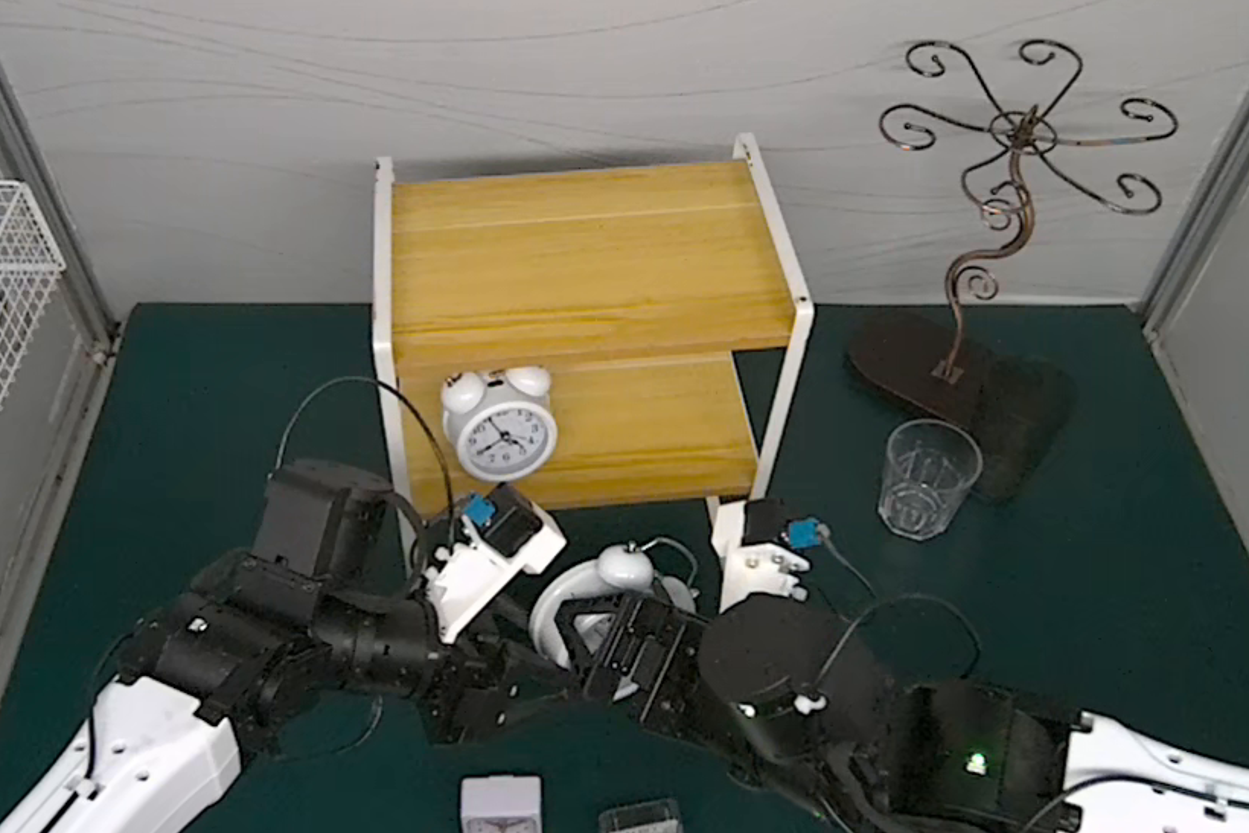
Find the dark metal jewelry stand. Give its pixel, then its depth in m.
(1013, 411), 1.006 m
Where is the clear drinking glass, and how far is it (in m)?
(929, 463), 1.062 m
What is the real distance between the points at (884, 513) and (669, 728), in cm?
52.4
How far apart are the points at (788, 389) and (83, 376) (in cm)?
82.6
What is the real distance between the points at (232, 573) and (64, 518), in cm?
55.9
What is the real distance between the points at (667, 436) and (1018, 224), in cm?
38.2
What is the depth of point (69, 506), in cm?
107.6
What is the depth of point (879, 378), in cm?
117.1
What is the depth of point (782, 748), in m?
0.504
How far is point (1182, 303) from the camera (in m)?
1.238
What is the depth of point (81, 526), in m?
1.063
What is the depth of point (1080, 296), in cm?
126.5
